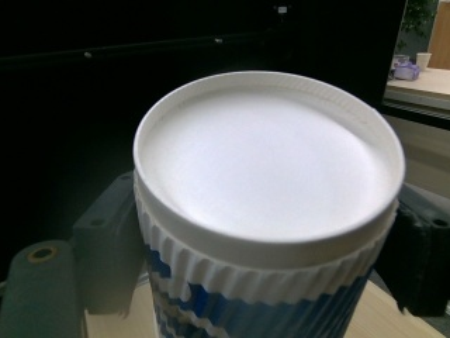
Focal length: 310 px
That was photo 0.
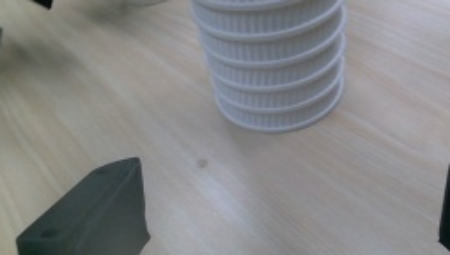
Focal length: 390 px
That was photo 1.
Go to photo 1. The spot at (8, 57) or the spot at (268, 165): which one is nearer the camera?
The spot at (268, 165).
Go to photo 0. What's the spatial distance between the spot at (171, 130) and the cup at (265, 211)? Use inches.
1.3 inches.
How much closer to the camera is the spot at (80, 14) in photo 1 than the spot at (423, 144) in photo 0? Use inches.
46.8 inches.
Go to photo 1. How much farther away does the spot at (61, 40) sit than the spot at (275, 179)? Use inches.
5.8 inches.
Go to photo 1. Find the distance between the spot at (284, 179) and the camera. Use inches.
7.5 inches.
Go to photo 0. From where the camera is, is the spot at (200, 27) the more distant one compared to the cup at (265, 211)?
Yes.
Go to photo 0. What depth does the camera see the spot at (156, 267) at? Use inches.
2.8 inches.
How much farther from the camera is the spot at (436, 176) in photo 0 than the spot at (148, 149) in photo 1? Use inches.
51.4 inches.
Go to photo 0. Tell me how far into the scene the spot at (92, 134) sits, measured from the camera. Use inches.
46.4 inches.
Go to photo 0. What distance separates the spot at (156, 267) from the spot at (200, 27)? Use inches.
52.3 inches.
